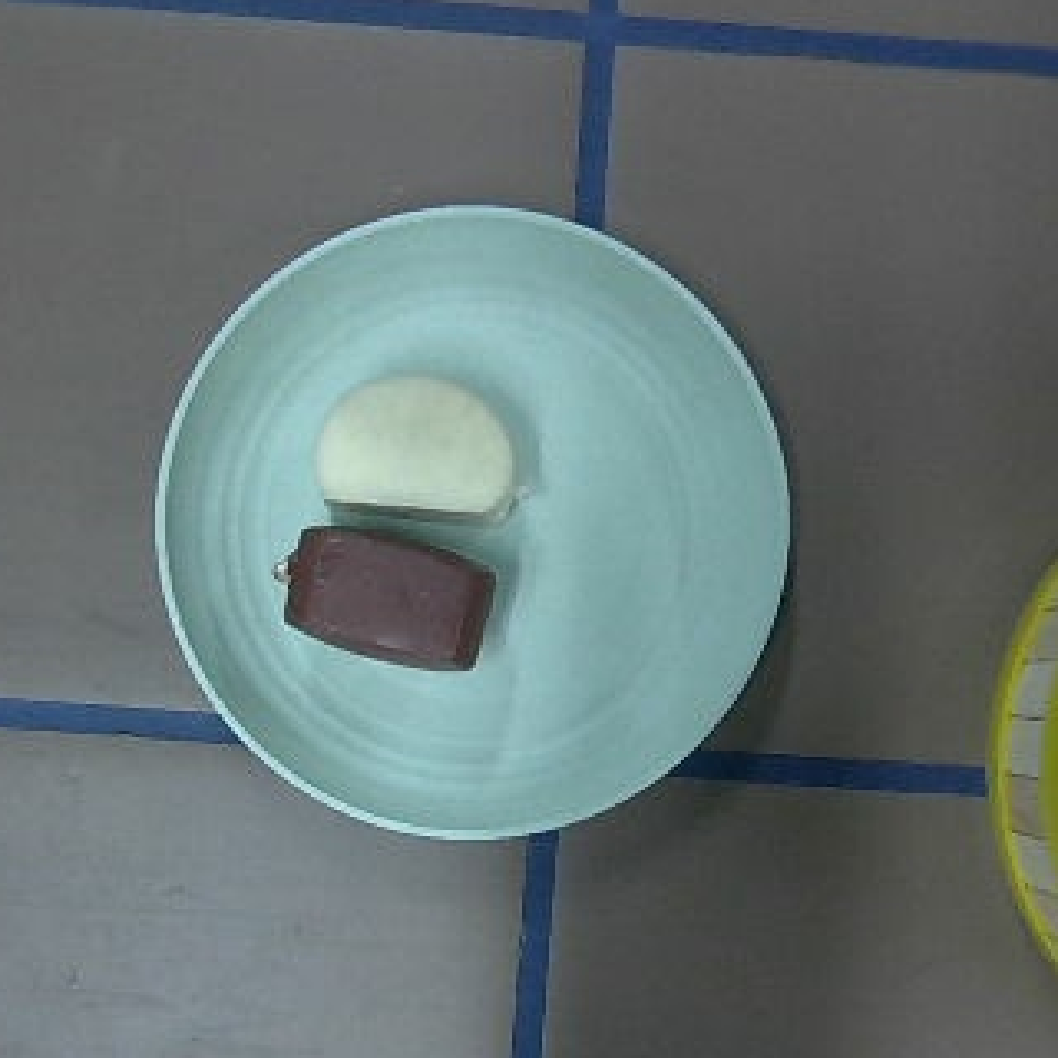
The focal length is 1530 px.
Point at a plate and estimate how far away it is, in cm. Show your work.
Location: (639, 550)
Edges: (249, 299), (696, 745)
Size in the image = √((696 − 249)² + (745 − 299)²) = 631 px
Actual size ≈ 20.1 cm
Depth = focal length × actual size ÷ size in the image = 1530 × 20.1 ÷ 631 = 48.7 cm
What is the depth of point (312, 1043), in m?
0.51
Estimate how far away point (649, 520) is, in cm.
50.9
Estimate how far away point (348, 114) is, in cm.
51.1
